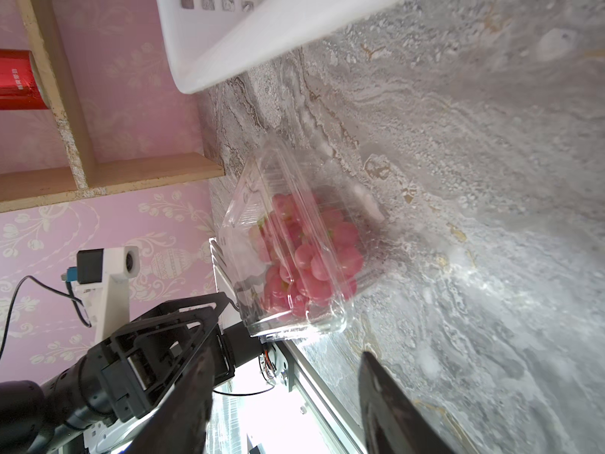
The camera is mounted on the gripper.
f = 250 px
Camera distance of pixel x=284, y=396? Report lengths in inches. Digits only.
17.6
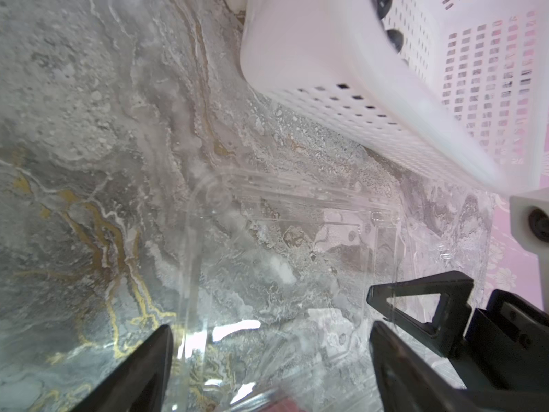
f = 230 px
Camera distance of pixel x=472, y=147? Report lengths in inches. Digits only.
4.1
